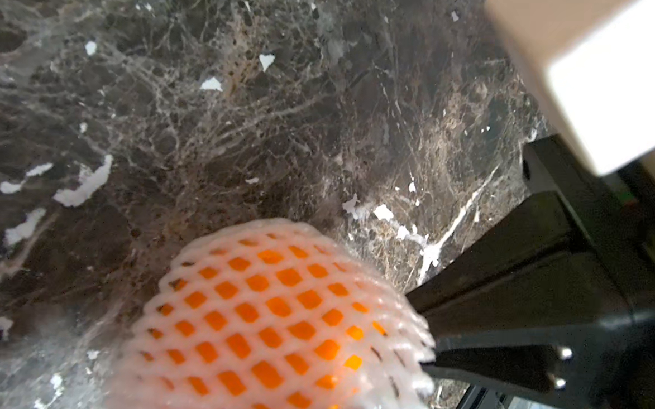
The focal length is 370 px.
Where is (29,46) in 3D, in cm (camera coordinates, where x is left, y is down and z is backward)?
(9.3, -4.6, -13.0)

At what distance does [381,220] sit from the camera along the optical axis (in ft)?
0.719

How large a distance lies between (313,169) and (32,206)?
0.356ft

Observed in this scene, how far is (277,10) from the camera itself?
178 mm

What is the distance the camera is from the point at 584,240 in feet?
0.343

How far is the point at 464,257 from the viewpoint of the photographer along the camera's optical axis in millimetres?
123

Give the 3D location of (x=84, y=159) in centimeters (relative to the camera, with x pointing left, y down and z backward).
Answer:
(8.3, -1.4, -13.8)

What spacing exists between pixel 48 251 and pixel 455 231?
0.224m

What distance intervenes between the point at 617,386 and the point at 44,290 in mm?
190

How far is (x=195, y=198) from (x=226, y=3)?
0.077 metres

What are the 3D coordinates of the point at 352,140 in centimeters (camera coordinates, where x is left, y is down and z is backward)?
(-1.4, -3.2, -20.4)

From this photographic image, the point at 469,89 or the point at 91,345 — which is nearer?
the point at 91,345

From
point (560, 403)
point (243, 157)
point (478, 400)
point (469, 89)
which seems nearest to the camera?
point (560, 403)

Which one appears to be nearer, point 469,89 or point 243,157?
point 243,157

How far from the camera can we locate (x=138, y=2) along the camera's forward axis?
0.146 meters

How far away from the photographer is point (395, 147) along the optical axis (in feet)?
0.732

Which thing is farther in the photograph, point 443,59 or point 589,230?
point 443,59

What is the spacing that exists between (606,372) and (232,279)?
11.6 cm

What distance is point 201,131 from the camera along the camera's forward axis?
0.160 metres

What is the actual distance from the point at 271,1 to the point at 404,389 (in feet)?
0.525

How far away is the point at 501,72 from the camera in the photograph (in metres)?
0.288

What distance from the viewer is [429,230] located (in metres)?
0.244

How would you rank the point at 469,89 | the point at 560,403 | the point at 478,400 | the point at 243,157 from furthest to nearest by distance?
the point at 478,400, the point at 469,89, the point at 243,157, the point at 560,403
